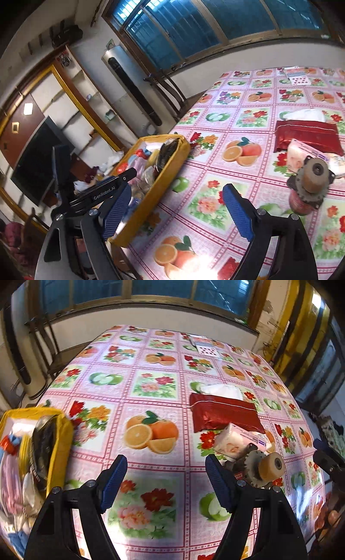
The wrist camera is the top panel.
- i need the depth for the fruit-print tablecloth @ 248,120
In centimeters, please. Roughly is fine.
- Roughly 32 centimeters.
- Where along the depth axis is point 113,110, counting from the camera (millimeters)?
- Roughly 1833 millimeters from the viewpoint.
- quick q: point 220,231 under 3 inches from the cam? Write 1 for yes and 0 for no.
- 0
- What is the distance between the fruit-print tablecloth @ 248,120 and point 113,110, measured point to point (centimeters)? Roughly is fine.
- It comes to 197 centimeters.
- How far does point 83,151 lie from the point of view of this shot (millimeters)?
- About 1695 millimeters from the camera.
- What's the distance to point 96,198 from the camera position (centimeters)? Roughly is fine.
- The camera is 14 centimeters from point 96,198.
